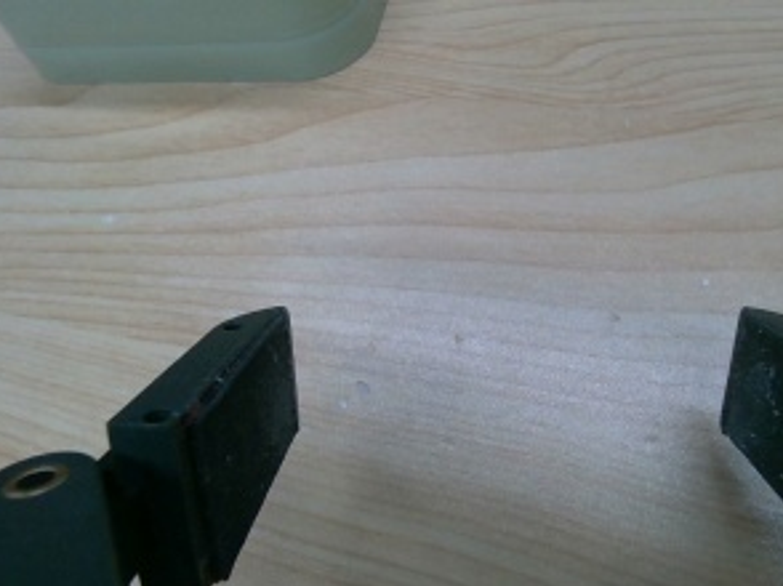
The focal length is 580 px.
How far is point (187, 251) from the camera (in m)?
0.148
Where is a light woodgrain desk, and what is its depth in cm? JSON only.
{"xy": [592, 171], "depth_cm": 14.2}
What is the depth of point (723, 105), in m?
0.147
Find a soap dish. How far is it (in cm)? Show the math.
Position in the image: (185, 38)
Edge pixels: (17, 42), (371, 42)
Apparent span = 371 − 17 = 354 px
Real span ≈ 11.2 cm
Distance = focal length × real span / apparent span = 580 × 11.2 / 354 = 18.4 cm
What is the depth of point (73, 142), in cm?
17.5
